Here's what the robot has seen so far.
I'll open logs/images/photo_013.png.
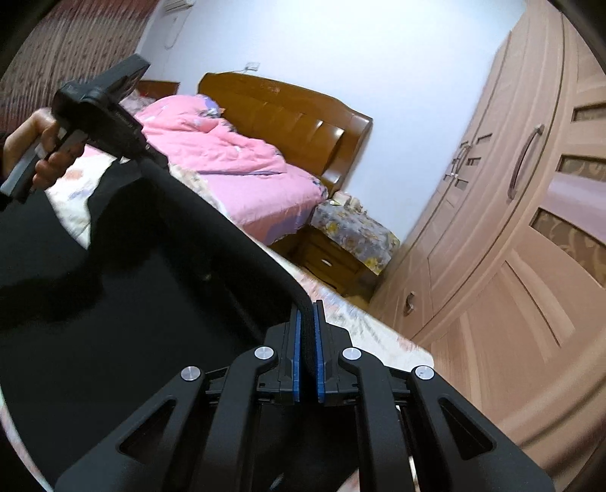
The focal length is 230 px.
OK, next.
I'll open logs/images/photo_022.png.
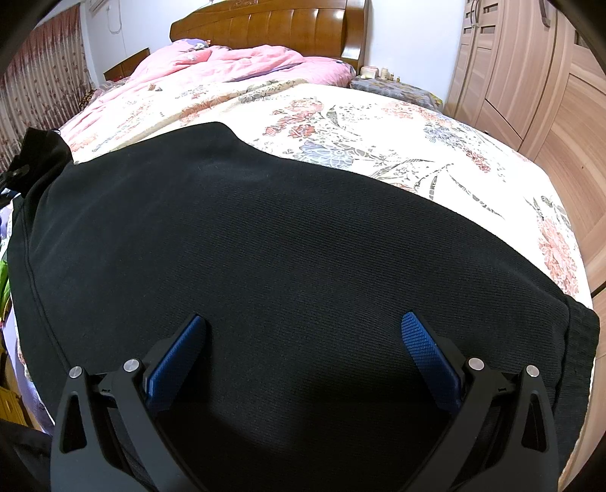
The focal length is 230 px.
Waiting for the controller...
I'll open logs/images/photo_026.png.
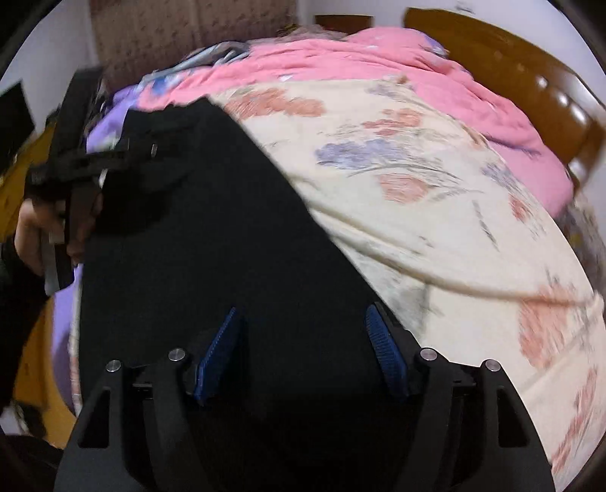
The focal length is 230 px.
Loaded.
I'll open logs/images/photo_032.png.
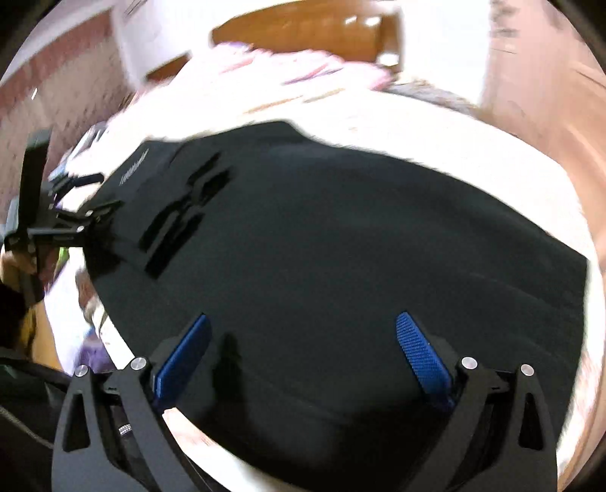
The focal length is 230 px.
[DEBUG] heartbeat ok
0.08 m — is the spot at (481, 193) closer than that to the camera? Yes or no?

no

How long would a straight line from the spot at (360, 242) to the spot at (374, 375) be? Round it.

0.1 m

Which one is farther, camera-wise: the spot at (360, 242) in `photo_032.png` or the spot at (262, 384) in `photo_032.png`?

the spot at (360, 242) in `photo_032.png`

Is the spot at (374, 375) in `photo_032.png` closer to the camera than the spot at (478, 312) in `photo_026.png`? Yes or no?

yes

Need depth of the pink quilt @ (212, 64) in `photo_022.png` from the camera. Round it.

0.8 m

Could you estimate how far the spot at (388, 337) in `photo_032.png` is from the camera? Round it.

0.1 m

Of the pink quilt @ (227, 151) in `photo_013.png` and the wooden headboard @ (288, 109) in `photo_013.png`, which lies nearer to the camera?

the pink quilt

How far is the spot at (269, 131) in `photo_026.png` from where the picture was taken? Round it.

0.3 m

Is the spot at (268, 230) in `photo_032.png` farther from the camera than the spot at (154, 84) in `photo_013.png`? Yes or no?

no

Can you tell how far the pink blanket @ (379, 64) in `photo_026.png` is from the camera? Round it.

0.7 m

